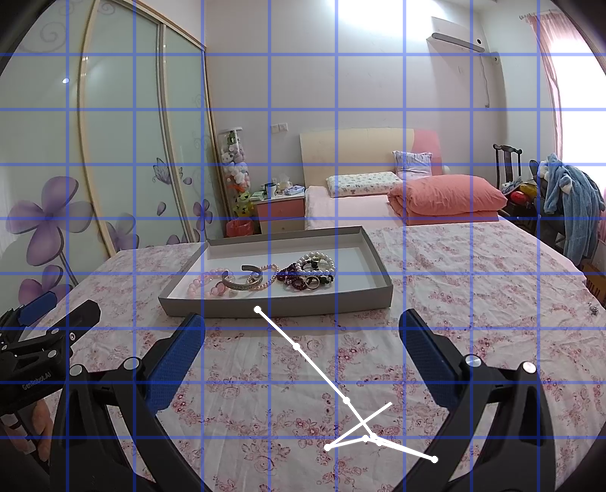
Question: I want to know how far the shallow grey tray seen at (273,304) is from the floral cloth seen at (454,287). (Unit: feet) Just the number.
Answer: 0.8

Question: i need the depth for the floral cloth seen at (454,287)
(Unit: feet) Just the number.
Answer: 0.9

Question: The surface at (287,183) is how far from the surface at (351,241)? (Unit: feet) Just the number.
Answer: 6.1

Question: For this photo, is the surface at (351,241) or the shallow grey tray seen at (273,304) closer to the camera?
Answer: shallow grey tray seen at (273,304)

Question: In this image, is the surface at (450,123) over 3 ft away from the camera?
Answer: yes

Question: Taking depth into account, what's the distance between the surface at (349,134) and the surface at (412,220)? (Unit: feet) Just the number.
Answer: 4.2

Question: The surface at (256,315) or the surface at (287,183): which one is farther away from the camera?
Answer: surface at (287,183)

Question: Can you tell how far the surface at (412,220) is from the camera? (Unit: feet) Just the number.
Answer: 3.9

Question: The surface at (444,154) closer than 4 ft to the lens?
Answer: no

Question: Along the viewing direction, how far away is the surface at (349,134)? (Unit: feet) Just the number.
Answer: 6.8

